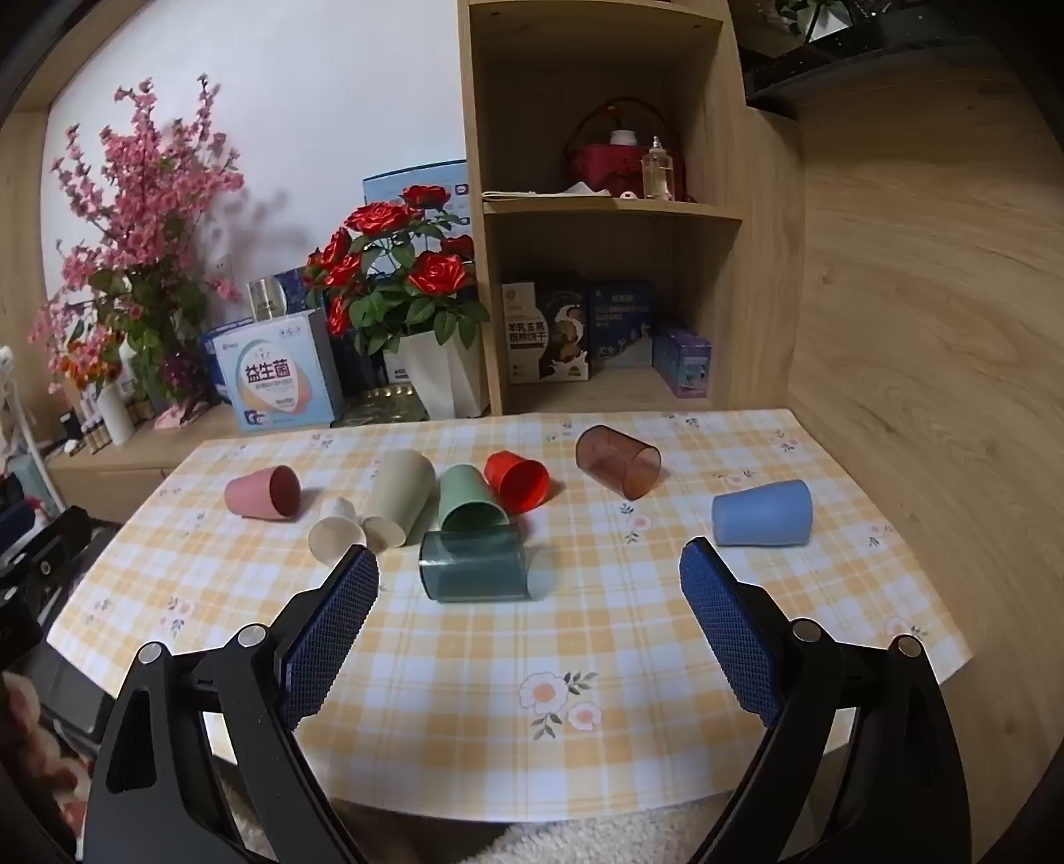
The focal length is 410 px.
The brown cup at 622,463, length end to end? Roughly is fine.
about 11 centimeters

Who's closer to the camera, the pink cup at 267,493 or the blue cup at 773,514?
the blue cup

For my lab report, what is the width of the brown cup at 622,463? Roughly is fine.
about 7 centimeters

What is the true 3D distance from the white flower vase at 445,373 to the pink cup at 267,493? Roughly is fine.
about 35 centimeters

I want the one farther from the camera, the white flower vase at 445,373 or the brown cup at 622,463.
the white flower vase

